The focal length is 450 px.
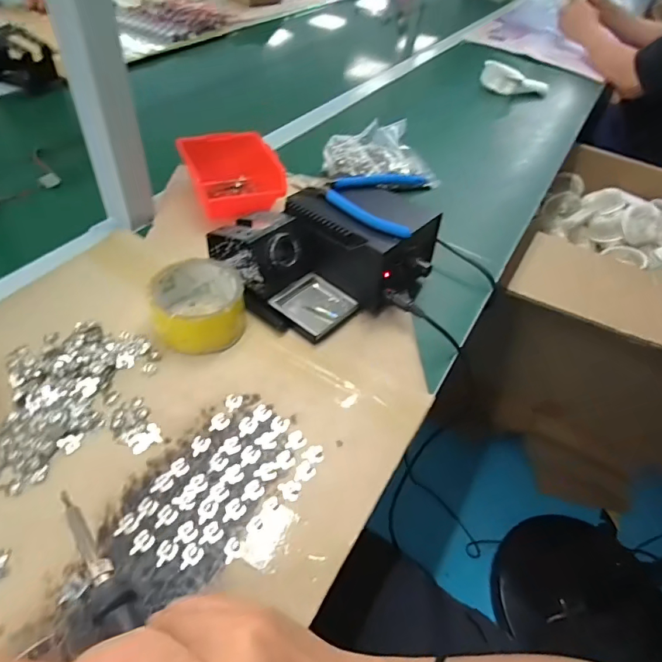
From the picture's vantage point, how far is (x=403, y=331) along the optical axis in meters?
0.486

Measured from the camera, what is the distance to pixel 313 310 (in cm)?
47.9

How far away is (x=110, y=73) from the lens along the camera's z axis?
1.421 ft

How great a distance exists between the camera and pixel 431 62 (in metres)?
1.101

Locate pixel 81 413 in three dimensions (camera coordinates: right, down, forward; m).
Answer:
(-0.207, 0.068, 0.377)

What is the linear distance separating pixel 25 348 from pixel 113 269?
13.2cm

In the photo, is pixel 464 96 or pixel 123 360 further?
pixel 464 96

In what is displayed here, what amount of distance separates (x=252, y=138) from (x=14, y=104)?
1.978 feet

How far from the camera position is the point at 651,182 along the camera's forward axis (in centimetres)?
120.6

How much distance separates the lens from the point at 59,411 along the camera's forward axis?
0.373 m

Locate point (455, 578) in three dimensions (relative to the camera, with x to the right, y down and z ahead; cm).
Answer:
(28.4, 56.4, 103.6)

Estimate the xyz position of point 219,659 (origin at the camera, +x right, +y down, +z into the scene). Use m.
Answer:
(-0.050, 0.149, 0.206)

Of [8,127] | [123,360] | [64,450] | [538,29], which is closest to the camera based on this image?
[64,450]

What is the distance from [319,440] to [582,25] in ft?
5.165

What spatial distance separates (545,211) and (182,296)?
101.3 centimetres

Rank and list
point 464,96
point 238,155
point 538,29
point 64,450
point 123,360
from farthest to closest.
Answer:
point 538,29, point 464,96, point 238,155, point 123,360, point 64,450

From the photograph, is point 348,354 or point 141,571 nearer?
point 141,571

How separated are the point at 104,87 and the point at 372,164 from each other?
1.204ft

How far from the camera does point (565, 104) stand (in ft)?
3.495

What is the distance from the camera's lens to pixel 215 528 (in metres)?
0.331

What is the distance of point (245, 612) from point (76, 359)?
0.913 ft

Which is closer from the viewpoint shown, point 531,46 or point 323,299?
point 323,299

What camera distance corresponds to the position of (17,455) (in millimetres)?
351
